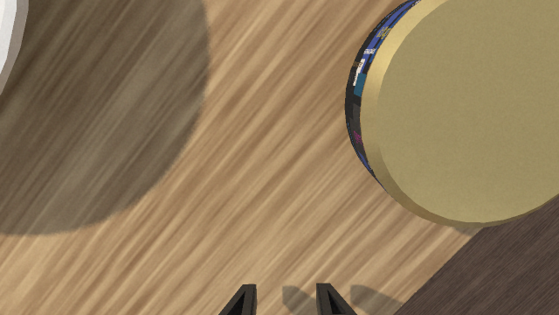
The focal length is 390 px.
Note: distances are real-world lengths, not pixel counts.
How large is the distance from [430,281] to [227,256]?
974 mm

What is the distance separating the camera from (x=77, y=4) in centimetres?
14.5

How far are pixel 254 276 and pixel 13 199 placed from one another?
0.11 metres

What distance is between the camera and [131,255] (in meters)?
0.17

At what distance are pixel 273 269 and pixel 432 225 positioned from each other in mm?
74

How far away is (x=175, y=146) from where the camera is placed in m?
0.16

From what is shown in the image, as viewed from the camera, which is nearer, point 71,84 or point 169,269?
point 71,84

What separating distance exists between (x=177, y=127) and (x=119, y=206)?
4.3 cm

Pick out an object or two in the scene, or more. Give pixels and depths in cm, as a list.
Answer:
- can [460, 108]: 12.5 cm

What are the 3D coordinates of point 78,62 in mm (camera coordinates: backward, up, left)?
(-151, 37, 78)

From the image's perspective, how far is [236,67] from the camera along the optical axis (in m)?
0.15

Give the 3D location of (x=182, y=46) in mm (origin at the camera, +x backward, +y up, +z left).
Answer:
(-150, 43, 37)

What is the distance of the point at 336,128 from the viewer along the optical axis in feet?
0.53

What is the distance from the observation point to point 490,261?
1.00 meters

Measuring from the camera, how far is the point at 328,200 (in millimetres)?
169

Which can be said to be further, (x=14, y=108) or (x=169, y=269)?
(x=169, y=269)

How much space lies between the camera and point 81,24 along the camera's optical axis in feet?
0.48

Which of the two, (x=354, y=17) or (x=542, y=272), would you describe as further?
(x=542, y=272)
